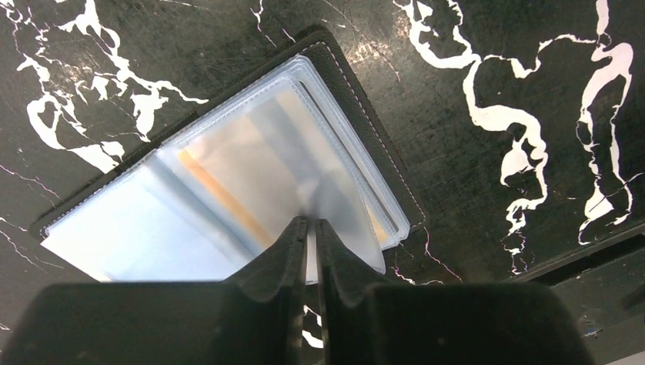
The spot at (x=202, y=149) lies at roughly 131 millimeters from the camera.
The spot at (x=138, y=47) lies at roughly 115 millimeters from the camera.
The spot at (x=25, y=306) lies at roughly 174 millimeters from the camera.
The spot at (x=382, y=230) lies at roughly 159 millimeters from the camera.
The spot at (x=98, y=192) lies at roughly 140 millimeters from the camera.
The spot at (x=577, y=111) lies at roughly 145 millimeters from the camera.
